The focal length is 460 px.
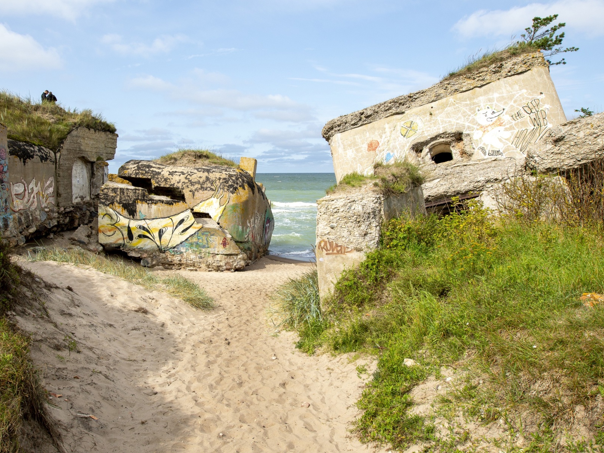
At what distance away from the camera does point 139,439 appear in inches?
147

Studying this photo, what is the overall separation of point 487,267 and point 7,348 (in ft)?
15.9

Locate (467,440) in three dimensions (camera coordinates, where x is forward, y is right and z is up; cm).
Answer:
(361, 120, -160)

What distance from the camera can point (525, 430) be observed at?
11.4ft

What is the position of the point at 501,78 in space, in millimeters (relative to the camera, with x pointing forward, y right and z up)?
(9995, 3995, 3026)

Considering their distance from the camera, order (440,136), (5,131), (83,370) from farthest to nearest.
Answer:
1. (440,136)
2. (5,131)
3. (83,370)

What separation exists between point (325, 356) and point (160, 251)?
258 inches

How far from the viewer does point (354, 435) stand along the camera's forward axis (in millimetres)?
4134

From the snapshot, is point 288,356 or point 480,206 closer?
point 288,356

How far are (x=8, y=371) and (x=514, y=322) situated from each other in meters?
4.02

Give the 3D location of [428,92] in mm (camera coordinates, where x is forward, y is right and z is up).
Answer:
(10522, 2716, 2938)

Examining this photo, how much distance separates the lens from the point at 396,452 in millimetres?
3804

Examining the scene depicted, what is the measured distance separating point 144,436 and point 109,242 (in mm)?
8048

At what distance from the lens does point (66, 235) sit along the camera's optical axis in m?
11.8

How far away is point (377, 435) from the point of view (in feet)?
13.1

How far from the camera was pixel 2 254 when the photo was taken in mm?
4374

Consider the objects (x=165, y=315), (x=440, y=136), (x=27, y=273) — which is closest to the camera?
(x=27, y=273)

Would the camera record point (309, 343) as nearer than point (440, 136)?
Yes

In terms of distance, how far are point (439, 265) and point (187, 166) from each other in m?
8.39

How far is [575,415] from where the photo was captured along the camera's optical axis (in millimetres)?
3414

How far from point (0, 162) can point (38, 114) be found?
12.4 ft

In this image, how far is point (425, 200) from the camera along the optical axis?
9693 mm
